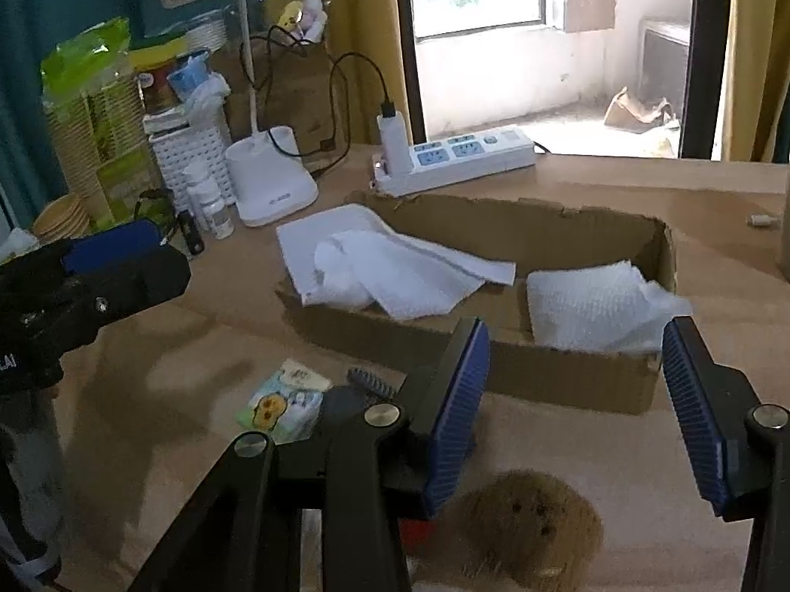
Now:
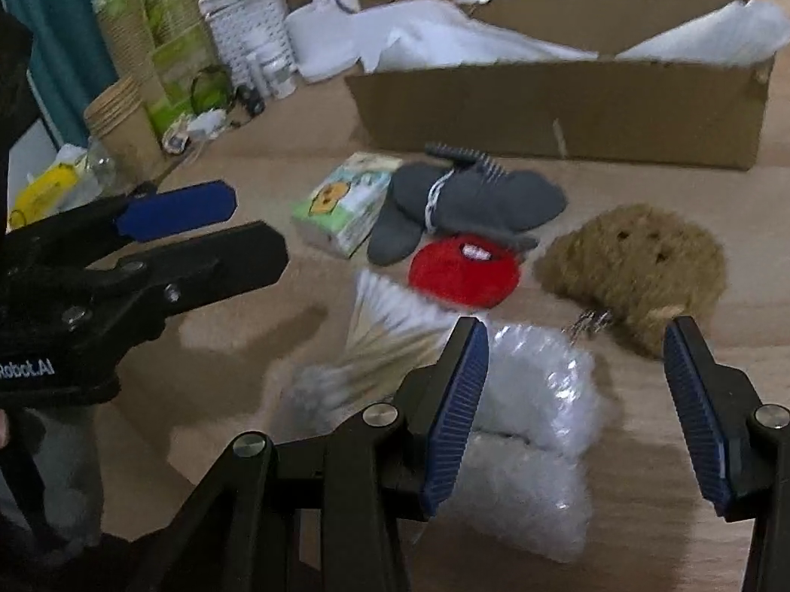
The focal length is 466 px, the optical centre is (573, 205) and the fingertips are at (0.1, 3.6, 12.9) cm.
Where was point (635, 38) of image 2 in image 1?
[551, 254]
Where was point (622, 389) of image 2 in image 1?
out of view
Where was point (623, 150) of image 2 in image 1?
[530, 393]
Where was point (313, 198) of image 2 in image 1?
[255, 406]
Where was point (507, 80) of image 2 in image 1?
[423, 336]
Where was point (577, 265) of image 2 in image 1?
[479, 524]
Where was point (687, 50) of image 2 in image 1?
[588, 323]
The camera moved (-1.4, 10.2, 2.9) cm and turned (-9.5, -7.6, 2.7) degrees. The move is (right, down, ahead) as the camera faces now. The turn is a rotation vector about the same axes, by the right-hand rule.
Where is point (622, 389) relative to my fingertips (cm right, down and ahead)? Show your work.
In image 1: out of view, so can't triangulate
Depth by eye ≈ 16.5 cm
Right of the camera ≈ 1.8 cm
Down from the camera ≈ 7.0 cm
From the fingertips = (right, down, depth) - fingertips = (1.8, 7.0, 16.5) - (0.1, 3.6, 12.9) = (1.7, 3.4, 3.6) cm
If I closed now, would that point be between the fingertips? no
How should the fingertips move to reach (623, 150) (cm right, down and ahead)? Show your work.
In image 1: (530, 393)
Lens distortion: too large to triangulate
Depth by eye ≈ 26.1 cm
Right of the camera = (x - centre x) × depth / focal length = (623 - 573) × 26.1 / 466 = 2.8 cm
Down from the camera = (y - centre y) × depth / focal length = (150 - 205) × 26.1 / 466 = -3.1 cm
From the fingertips = (right, down, depth) - fingertips = (2.8, -3.1, 26.1) - (0.1, 3.6, 12.9) = (2.7, -6.7, 13.2) cm
If I closed now, would that point be between the fingertips? no
